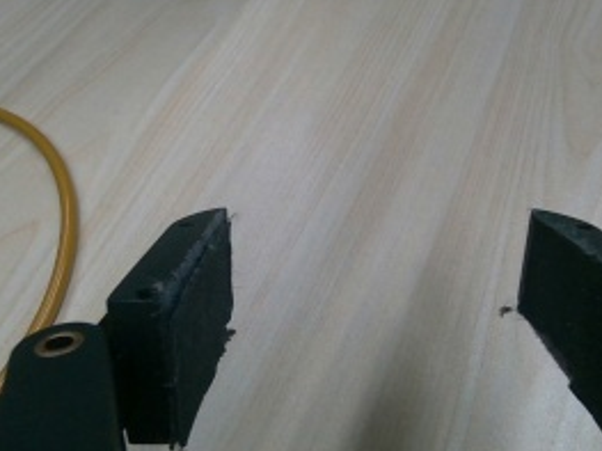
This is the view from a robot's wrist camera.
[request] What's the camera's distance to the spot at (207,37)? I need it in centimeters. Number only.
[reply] 22.0
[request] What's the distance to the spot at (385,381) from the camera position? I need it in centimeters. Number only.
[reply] 14.3
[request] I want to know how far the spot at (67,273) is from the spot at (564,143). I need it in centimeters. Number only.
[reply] 17.9
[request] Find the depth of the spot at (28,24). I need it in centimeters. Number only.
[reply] 23.6
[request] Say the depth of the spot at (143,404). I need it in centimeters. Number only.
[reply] 7.6
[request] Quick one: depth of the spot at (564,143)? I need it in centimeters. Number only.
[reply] 17.5
